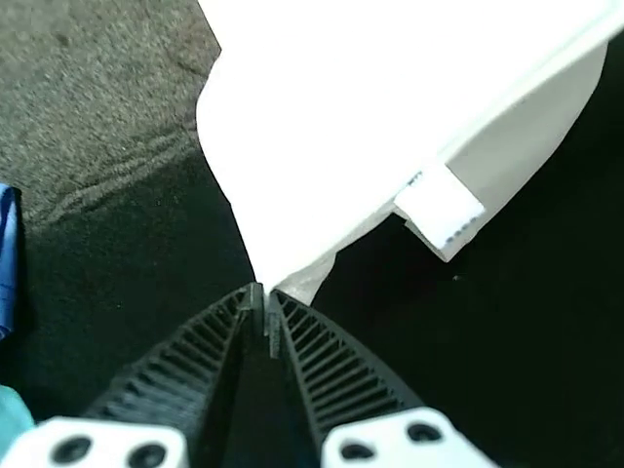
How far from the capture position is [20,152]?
223 mm

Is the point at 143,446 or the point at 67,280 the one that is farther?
the point at 67,280

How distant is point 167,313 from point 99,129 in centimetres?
9.8

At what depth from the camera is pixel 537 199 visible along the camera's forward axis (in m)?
0.200

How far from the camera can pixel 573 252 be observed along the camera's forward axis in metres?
0.202

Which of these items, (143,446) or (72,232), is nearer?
(143,446)

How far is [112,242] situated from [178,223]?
36mm

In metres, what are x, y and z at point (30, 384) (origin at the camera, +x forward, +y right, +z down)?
(0.245, -0.149, 0.086)

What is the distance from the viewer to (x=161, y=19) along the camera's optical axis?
8.21 inches

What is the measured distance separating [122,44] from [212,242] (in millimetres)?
103

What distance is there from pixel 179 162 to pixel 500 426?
8.07 inches

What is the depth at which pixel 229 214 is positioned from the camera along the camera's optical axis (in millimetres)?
219

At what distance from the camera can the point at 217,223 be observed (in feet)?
0.721

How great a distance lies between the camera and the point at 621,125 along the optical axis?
0.625 ft

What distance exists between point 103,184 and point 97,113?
35mm

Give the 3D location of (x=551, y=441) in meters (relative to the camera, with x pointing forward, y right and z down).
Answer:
(0.219, 0.123, 0.105)

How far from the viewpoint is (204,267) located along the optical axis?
0.223 metres

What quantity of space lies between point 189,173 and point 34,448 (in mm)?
161

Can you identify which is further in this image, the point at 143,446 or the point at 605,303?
the point at 605,303

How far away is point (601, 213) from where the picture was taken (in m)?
0.198

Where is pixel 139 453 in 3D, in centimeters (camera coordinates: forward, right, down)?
(7.1, -2.6, 3.6)
